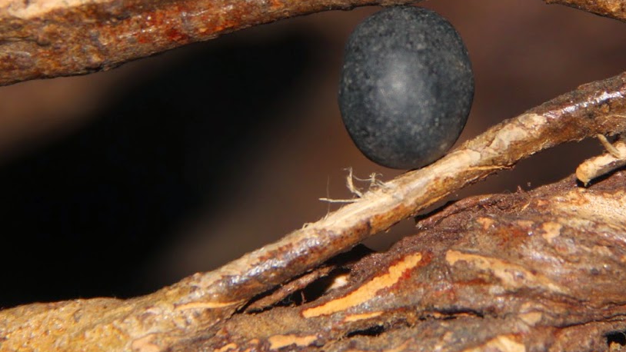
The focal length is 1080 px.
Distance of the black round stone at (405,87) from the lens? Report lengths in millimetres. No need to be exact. 67
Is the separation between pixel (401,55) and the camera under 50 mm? no
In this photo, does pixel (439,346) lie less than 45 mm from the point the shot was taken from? no
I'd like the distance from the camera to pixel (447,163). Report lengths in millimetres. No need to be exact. 66
